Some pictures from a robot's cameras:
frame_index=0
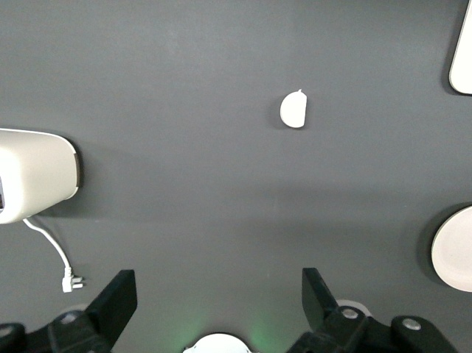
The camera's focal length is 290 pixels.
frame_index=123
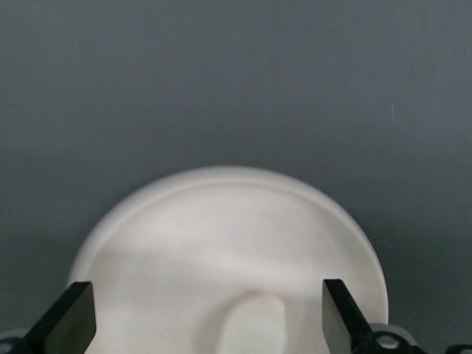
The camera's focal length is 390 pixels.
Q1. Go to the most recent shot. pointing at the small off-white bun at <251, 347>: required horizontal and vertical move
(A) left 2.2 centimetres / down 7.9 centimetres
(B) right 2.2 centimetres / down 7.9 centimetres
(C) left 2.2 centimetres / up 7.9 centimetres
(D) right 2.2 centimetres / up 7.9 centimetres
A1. (B) right 2.2 centimetres / down 7.9 centimetres

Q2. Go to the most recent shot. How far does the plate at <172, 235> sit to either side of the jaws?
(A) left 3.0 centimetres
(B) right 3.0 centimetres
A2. (A) left 3.0 centimetres

